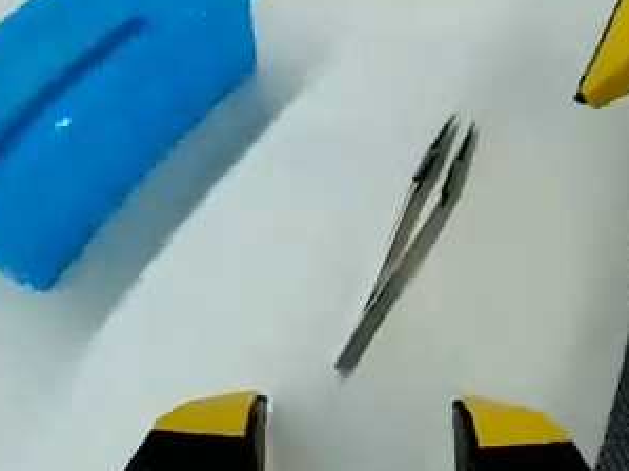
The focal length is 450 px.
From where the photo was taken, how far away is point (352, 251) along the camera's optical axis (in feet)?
0.539

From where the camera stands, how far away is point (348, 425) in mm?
134

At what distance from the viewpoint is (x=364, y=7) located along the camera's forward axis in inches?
9.49

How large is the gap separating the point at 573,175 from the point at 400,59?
0.107 metres

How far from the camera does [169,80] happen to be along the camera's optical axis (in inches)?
6.41

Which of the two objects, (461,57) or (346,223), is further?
(461,57)

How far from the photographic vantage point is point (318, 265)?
0.530ft

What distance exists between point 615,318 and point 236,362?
14.3 cm

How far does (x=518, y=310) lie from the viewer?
0.487 ft

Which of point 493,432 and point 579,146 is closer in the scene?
point 493,432

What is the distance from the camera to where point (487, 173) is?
178 millimetres

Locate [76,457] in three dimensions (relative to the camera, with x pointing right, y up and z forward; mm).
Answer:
(-86, -82, 128)

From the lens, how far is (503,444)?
83 millimetres

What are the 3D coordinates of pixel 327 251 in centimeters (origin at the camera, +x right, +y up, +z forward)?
(0.5, -0.6, 16.5)

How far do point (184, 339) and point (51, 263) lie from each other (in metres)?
0.061

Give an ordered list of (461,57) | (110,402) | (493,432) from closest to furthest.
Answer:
(493,432) < (110,402) < (461,57)
